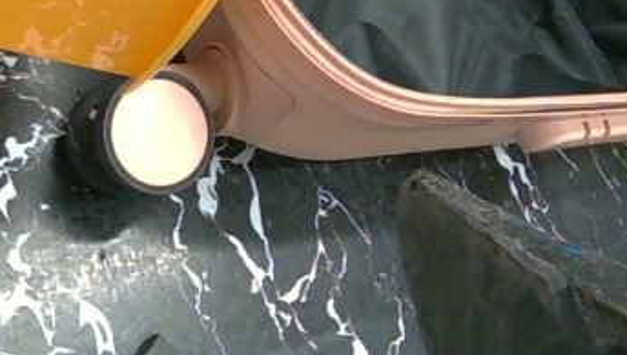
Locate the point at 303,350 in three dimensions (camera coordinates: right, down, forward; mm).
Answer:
(-7, 83, 400)

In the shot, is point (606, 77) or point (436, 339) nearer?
point (436, 339)

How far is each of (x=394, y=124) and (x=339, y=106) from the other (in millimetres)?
27

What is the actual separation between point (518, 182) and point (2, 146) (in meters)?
0.327

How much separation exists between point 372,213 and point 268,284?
8.4cm

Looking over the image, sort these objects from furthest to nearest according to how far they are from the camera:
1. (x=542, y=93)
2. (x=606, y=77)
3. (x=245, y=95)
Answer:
(x=606, y=77), (x=542, y=93), (x=245, y=95)

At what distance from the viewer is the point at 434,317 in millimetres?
137

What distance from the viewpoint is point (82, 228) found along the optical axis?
355mm

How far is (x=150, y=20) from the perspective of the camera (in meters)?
0.243

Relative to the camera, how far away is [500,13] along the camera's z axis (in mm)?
548

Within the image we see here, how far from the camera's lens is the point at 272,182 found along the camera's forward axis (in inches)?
16.69

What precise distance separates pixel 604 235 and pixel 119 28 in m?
0.409

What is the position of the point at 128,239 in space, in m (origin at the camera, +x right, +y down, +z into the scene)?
(-0.087, 0.029, 0.367)

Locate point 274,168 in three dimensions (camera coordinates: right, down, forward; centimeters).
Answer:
(-2.2, -0.5, 42.8)

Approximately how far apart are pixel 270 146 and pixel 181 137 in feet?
0.193

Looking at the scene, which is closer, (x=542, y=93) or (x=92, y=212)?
(x=92, y=212)

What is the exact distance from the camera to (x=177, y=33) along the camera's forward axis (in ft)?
0.816

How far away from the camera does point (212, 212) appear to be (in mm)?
397

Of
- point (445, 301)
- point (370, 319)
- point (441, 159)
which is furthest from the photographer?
point (441, 159)

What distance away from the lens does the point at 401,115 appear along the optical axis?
0.335 metres

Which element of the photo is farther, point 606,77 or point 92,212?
point 606,77

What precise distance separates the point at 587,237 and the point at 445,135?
0.696 feet

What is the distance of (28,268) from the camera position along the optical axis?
0.335 meters
